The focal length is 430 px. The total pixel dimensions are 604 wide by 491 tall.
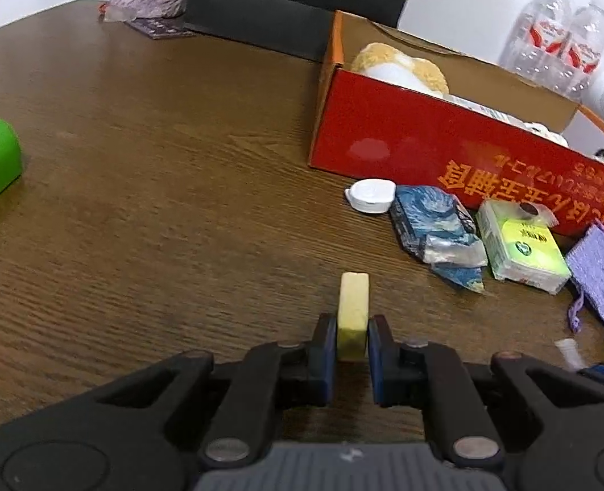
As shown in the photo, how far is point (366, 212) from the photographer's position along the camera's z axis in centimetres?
25.1

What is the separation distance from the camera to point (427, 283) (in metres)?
0.216

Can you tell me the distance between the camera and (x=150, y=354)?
5.89 inches

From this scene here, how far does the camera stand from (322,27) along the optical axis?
445 mm

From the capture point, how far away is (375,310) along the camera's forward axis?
19.2 centimetres

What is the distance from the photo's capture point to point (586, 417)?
58 millimetres

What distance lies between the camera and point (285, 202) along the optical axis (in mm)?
241

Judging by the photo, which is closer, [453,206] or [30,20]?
[453,206]

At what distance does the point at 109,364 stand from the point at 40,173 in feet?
0.434

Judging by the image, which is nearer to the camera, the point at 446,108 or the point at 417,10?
the point at 446,108

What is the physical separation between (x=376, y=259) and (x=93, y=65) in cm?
30.6

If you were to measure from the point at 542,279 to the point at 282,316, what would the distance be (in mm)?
159

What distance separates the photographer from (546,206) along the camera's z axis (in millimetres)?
259

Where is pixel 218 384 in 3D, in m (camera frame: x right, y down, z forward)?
(-0.019, 0.031, 0.092)

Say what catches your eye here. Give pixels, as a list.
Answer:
- pale yellow block (354, 313)

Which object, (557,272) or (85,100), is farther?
(85,100)

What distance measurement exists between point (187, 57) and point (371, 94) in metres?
0.242

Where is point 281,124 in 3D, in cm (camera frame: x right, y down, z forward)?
(-1.6, -9.1, 31.5)
